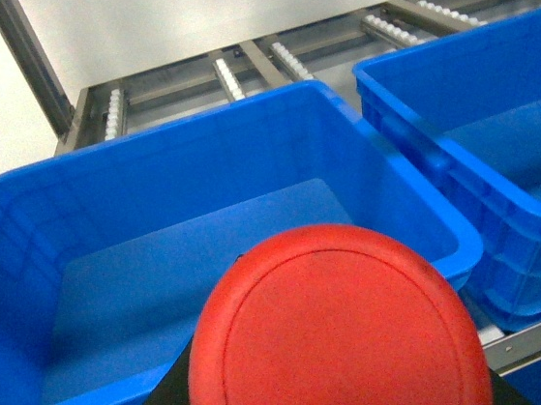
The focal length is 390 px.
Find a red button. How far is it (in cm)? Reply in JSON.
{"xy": [337, 323], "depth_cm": 6.8}
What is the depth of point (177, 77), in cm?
107.4
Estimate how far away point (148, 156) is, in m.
0.477
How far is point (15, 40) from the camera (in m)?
0.769
